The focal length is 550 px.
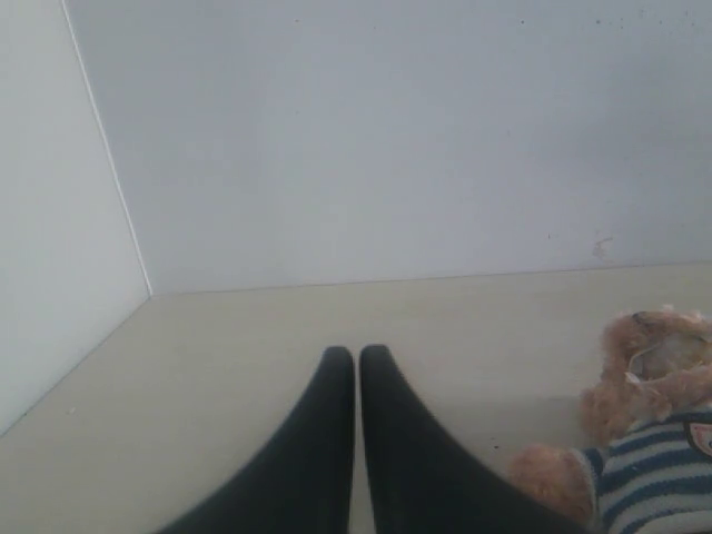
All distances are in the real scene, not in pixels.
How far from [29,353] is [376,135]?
1.381ft

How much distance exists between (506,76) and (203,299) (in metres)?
0.46

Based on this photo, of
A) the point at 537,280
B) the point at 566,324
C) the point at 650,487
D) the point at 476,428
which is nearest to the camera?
the point at 650,487

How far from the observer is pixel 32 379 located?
54.4 centimetres

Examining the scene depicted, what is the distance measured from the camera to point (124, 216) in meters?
0.69

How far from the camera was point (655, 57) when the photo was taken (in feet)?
1.84

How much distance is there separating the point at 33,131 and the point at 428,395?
463 mm

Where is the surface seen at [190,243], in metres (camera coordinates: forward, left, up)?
(0.708, 0.210, -0.001)

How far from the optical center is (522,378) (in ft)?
1.60

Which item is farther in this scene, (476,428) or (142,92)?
(142,92)

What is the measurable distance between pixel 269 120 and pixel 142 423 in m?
0.34

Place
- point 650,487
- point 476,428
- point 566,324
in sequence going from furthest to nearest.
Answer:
point 566,324
point 476,428
point 650,487

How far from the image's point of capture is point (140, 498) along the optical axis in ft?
1.33

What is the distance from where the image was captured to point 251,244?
2.295ft

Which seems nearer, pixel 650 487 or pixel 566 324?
pixel 650 487

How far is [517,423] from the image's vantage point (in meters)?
0.43

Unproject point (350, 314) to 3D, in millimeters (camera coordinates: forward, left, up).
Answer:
(639, 3, -84)

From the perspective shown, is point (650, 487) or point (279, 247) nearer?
point (650, 487)

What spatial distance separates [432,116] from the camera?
0.61m

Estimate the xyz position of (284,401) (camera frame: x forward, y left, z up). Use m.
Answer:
(0.497, 0.063, -0.144)

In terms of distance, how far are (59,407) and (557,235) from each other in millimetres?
564

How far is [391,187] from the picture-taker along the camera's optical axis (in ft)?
2.13

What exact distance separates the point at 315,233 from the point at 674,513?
0.49 m
